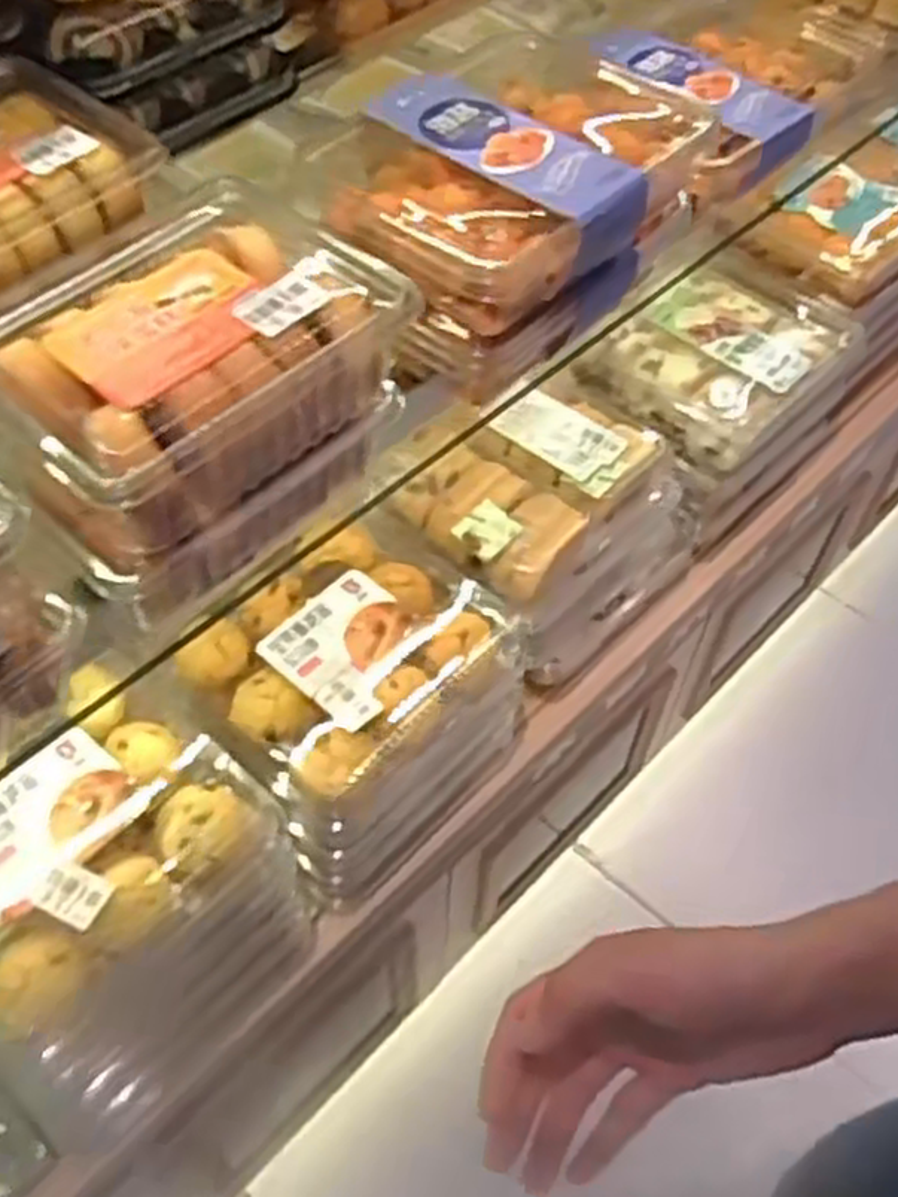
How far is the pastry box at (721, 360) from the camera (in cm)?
101.3
